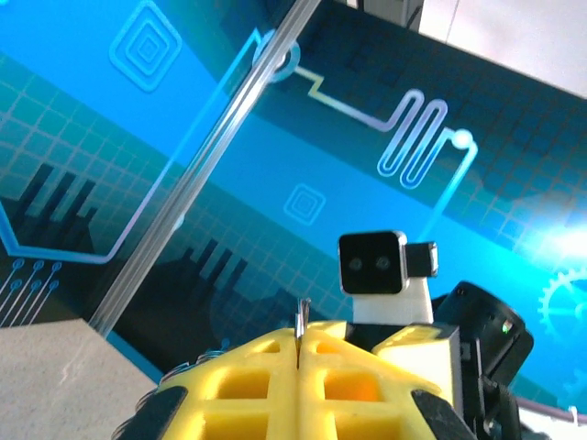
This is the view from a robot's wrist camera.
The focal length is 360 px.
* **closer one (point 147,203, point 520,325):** Point 520,325
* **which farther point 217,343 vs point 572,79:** Point 572,79
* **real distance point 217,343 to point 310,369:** 0.76 m
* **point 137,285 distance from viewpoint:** 0.82 m
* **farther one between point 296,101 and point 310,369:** Point 296,101
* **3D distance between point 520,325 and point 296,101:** 0.68 m
